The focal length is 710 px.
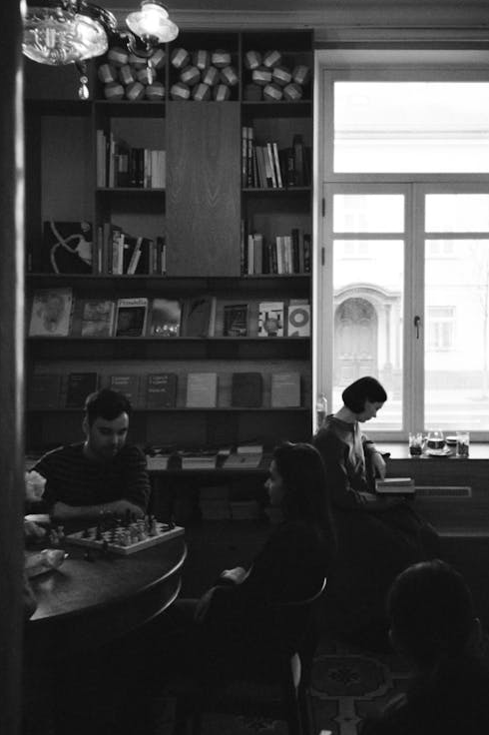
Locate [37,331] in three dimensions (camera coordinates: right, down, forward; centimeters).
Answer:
(-126, -22, 433)

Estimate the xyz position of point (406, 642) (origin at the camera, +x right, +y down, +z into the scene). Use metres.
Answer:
(0.32, 0.55, 1.42)

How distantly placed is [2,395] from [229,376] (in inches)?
160

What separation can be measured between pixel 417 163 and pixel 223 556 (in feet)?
9.26

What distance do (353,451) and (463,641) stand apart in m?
2.44

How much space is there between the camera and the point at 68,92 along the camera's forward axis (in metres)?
4.20

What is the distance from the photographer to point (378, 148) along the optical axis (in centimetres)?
474

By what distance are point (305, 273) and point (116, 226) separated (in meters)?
1.21

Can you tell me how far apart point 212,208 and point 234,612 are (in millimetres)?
2695

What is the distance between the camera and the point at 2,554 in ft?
1.50

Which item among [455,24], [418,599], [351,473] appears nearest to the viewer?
[418,599]

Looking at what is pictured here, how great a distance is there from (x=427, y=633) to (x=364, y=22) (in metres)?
4.01

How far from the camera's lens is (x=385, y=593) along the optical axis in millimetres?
3387

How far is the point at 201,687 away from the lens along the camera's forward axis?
2.05 meters

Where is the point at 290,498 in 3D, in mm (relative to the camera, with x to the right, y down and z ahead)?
(154, 435, 2370)

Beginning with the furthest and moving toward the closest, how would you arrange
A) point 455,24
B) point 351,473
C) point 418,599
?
point 455,24, point 351,473, point 418,599

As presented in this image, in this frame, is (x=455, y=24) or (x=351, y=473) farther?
(x=455, y=24)

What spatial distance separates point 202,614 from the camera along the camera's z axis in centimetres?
221

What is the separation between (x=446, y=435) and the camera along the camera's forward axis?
4676mm

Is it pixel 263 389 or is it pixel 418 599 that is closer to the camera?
pixel 418 599

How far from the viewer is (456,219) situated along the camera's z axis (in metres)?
4.75

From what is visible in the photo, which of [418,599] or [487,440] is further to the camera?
[487,440]

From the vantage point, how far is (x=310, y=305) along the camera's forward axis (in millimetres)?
4286
